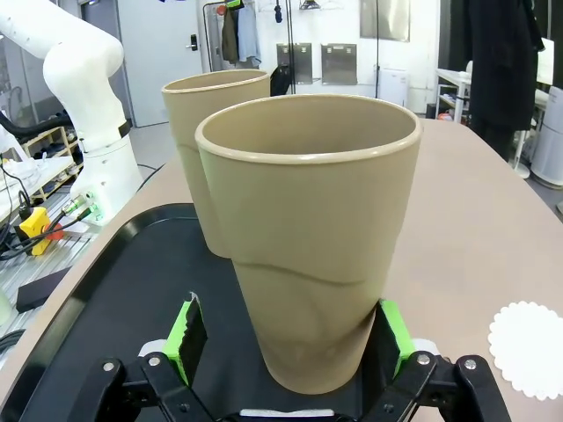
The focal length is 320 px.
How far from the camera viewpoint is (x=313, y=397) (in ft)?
0.58

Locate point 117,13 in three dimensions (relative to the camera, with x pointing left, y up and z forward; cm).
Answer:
(214.1, 270.0, 308.1)

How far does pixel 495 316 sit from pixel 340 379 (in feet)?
0.49

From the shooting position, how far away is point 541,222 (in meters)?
0.31

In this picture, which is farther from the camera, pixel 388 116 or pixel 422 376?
pixel 388 116

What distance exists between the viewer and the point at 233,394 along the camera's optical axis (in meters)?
0.18

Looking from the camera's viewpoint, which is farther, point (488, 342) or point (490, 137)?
point (490, 137)

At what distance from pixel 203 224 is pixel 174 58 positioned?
398.6 cm

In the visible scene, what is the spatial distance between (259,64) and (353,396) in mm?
3904

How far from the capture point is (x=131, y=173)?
607 millimetres

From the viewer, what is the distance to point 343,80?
11.701 ft

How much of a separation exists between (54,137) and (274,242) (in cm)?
330.3

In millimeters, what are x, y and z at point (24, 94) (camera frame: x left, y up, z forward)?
(2540, 1260, 2190)

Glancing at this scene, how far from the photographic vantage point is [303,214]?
9.0cm

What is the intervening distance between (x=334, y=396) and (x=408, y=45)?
13.287 feet

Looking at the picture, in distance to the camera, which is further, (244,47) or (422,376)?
(244,47)

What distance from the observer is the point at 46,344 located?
0.20 m

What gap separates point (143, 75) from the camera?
3565mm

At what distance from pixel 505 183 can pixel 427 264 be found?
255mm

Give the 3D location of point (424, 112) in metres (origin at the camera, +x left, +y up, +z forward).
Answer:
(-1.811, 1.430, 3.673)

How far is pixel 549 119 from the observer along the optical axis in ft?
6.27

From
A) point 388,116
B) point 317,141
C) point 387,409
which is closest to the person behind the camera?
point 387,409

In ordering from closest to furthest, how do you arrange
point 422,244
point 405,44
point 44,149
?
point 422,244, point 44,149, point 405,44
